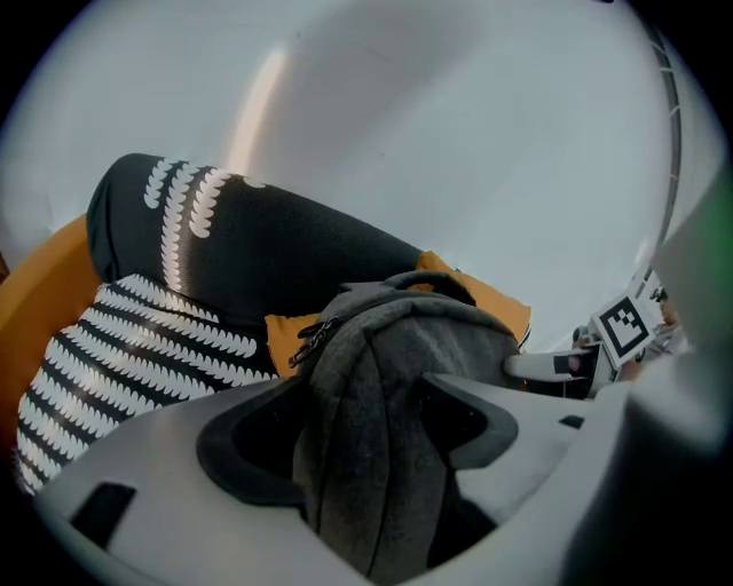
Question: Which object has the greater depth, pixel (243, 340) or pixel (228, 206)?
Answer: pixel (243, 340)

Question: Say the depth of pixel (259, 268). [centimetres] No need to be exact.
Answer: 29

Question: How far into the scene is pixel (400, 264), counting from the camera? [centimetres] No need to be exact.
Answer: 36

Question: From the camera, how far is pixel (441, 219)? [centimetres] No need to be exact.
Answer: 34

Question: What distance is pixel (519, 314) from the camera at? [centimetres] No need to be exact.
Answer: 44

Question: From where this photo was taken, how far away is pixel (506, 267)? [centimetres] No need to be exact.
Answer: 45

